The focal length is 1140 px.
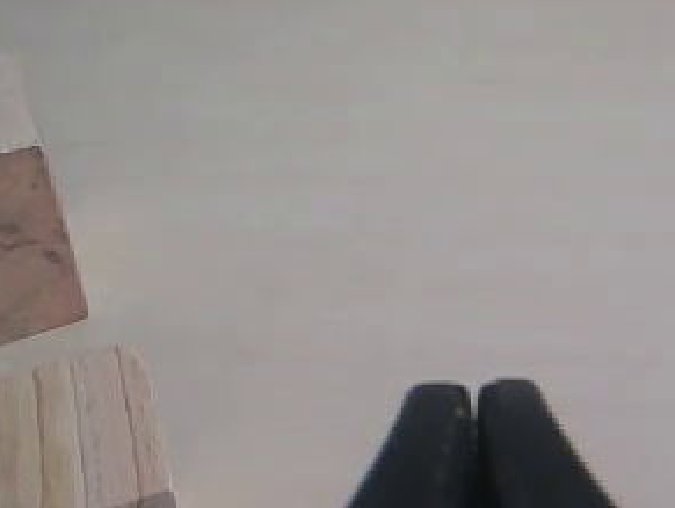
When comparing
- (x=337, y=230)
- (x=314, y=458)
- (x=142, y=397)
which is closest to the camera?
(x=142, y=397)

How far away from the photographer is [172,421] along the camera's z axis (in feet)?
1.297

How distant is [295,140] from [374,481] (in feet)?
1.440

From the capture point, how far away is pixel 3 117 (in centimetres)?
40.2

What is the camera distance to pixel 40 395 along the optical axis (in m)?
0.324

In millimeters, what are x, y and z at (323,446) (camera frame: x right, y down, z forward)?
(-4, 62, 378)

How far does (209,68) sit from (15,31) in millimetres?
131

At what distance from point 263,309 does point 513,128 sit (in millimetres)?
157

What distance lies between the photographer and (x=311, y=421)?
0.387 metres

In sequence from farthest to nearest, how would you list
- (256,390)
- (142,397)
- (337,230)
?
(337,230)
(256,390)
(142,397)

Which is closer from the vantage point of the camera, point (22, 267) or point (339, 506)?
point (339, 506)

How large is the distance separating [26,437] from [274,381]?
0.108m

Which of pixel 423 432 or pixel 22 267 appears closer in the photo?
pixel 423 432

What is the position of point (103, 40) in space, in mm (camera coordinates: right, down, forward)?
(-127, -117, 635)

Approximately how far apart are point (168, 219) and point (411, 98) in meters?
0.136

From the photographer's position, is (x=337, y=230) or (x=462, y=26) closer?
(x=337, y=230)

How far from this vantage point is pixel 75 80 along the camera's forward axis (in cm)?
60.1

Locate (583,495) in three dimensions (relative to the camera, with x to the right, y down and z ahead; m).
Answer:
(0.020, 0.019, 0.092)

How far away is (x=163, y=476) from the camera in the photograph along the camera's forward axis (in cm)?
29.6

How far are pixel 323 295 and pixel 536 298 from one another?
0.081 metres

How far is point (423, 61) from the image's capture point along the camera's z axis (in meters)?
0.579

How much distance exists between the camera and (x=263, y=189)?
0.500 meters

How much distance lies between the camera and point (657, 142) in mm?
499
